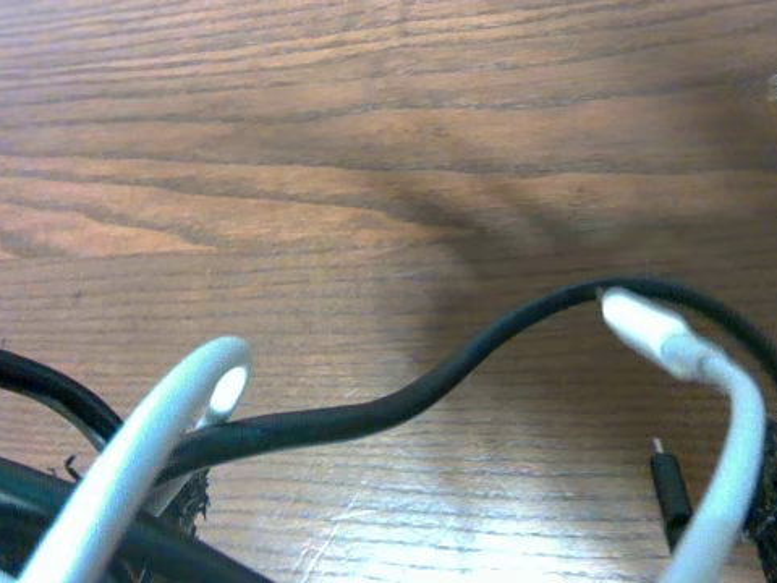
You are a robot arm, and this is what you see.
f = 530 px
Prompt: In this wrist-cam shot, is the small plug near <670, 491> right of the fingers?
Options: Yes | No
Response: Yes

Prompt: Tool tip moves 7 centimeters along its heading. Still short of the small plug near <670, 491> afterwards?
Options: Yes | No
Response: No

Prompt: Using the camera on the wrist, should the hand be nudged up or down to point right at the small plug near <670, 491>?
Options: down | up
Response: down

